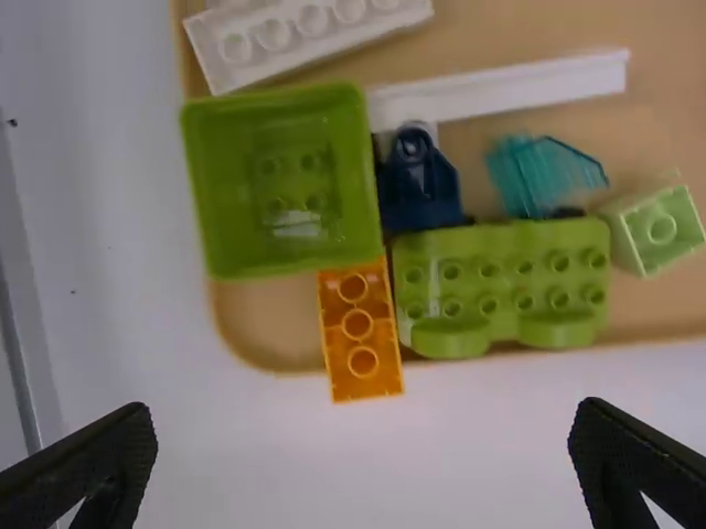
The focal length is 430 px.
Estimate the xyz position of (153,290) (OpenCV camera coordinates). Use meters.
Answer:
(-0.101, 0.011, 0.207)

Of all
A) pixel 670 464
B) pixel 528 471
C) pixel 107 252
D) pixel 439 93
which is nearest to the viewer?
pixel 670 464

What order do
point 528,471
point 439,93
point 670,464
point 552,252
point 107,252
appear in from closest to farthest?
point 670,464
point 439,93
point 552,252
point 107,252
point 528,471

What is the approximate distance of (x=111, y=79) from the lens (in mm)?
191

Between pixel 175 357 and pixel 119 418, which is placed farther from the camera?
pixel 175 357

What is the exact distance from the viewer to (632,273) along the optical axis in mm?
192

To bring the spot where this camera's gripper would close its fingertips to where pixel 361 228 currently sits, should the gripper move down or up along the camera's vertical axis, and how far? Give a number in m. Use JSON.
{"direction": "up", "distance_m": 0.050}

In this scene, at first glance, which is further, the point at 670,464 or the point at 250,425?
the point at 250,425

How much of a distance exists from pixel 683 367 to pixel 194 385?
0.255 metres

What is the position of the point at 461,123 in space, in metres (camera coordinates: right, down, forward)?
(0.045, -0.066, 0.196)

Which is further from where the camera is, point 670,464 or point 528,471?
point 528,471

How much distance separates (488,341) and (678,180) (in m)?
0.125

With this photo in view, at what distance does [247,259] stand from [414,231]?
6.7cm

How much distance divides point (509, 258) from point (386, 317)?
58 millimetres

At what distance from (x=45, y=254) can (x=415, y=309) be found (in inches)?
6.91

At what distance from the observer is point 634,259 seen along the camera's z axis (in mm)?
186

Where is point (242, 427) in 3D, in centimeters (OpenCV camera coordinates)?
(-6.2, 8.2, 22.1)

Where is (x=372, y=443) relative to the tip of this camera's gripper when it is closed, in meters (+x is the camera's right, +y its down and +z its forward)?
(0.005, 0.058, 0.131)

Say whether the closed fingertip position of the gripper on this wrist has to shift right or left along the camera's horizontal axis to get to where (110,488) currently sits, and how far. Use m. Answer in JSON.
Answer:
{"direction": "left", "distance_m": 0.048}

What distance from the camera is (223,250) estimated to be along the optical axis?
0.157m

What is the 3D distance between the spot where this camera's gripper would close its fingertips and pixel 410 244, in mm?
95

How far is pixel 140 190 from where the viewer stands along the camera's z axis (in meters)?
0.199

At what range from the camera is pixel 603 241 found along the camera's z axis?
18.2cm

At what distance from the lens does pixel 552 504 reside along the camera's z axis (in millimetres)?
237

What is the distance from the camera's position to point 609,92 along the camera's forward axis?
0.549 ft

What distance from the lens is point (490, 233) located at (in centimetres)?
17.7

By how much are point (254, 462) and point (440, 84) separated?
0.201 metres
